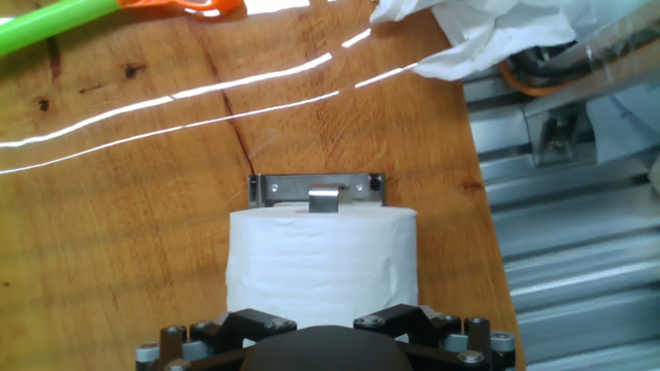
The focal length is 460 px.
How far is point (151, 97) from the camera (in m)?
0.358
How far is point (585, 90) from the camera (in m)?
0.265
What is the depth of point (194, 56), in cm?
35.8
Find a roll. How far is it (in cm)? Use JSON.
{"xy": [322, 267], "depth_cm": 23.6}
